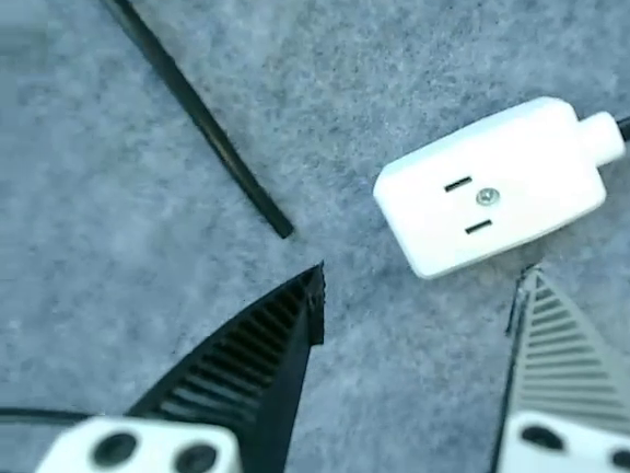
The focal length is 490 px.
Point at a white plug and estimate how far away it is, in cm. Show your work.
Location: (499, 183)
Opposite edges: (393, 234), (617, 126)
Apparent size = sqrt((617 - 393)**2 + (234 - 126)**2) = 249 px
Physical size ~ 5.5 cm
Depth = focal length * physical size / apparent size = 490 * 5.5 / 249 = 10.8 cm
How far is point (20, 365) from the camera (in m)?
0.175
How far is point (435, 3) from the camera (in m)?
0.118
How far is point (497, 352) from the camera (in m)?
0.152
